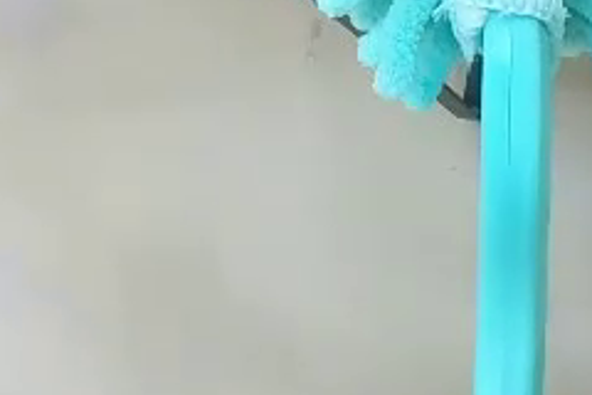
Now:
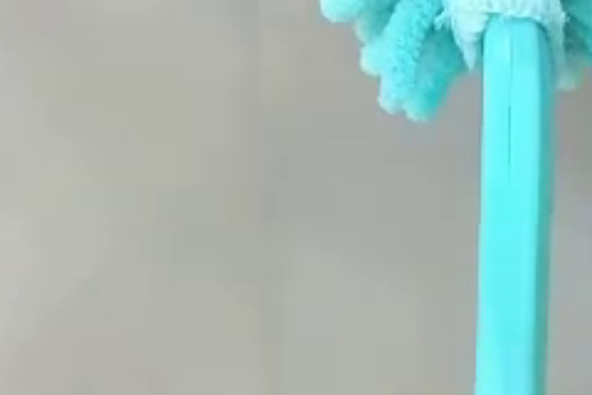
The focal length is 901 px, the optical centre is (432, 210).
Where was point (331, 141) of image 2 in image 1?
out of view
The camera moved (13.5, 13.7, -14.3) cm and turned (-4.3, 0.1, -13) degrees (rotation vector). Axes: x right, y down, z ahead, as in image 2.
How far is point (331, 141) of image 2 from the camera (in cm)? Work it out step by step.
Same point in image 1: out of view, so can't triangulate
Depth by eye ≈ 49.5 cm
